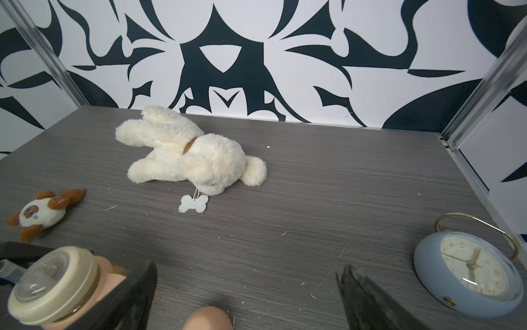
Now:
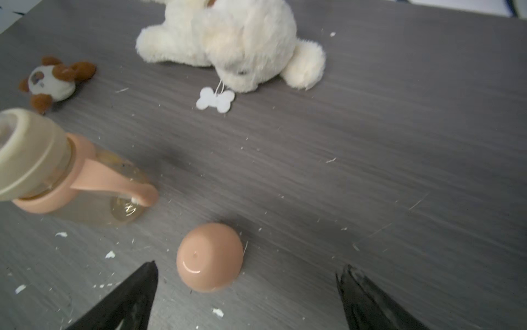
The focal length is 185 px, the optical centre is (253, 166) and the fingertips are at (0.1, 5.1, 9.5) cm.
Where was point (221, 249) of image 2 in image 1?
[216, 325]
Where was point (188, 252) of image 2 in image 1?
out of view
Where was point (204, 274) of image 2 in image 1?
out of view
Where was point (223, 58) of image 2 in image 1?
[200, 180]
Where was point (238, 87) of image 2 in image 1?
[211, 192]
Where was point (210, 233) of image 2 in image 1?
[206, 315]
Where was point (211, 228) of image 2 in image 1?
[205, 311]
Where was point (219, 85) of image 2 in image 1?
[196, 192]
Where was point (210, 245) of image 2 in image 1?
[208, 324]
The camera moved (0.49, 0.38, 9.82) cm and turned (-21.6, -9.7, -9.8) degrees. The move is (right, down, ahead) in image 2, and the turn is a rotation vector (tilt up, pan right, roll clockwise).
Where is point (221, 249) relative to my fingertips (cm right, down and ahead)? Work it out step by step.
In image 1: (216, 325)
Lens distortion: small, but non-square pixels can throw off triangulation
Depth ≈ 15.9 cm
Right of the camera ≈ -2.8 cm
Down from the camera ≈ 6.7 cm
Offset = (right, down, depth) - fingertips = (-2.8, 6.7, 15.9) - (0.1, 5.1, 9.5) = (-2.9, 1.6, 6.4) cm
If I closed now, would that point be between the fingertips? no
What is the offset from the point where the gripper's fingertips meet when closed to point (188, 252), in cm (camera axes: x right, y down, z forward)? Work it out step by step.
In image 1: out of view, so can't triangulate
Depth ≈ 15.2 cm
Right of the camera ≈ -5.3 cm
Down from the camera ≈ 6.6 cm
Offset = (right, down, depth) - fingertips = (-5.3, 6.6, 15.2) - (0.1, 5.1, 9.5) = (-5.4, 1.5, 5.7) cm
If I closed now, would that point be between the fingertips? no
